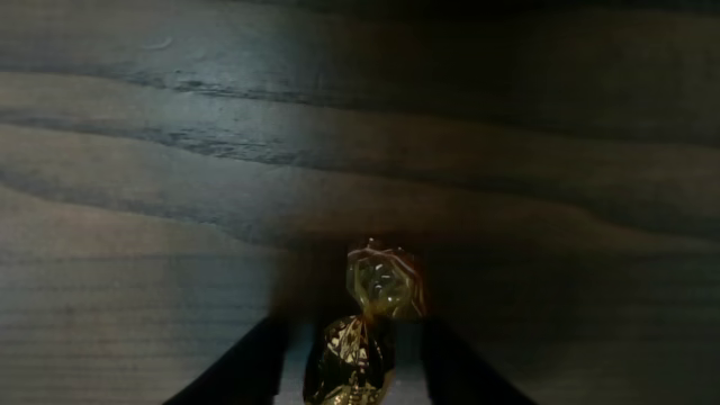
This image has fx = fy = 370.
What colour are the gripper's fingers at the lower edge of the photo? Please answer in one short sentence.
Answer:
The gripper's fingers are black.
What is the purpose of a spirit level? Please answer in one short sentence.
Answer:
A spirit level is used to check whether a surface is horizontal or vertical.
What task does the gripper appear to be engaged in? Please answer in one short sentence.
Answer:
The gripper appears to be picking up or putting down a small item in a twisted wrapper.
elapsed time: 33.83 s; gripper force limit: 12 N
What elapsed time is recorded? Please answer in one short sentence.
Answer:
The recorded elapsed time is 33.83 s.
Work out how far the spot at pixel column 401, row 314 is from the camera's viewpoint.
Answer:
approximately 83 mm
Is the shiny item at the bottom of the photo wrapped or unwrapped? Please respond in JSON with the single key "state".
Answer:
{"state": "wrapped"}
